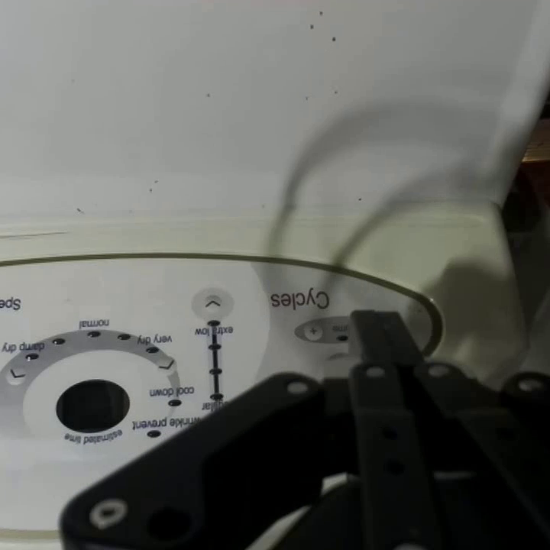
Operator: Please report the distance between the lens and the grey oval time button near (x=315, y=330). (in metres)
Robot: 0.293 metres
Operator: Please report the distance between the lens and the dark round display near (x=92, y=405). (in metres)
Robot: 0.272 metres
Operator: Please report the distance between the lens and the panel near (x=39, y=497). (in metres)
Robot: 0.258 metres
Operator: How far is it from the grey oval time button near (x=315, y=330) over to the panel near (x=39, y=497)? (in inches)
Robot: 6.0 inches
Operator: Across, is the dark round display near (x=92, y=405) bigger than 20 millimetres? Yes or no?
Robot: yes
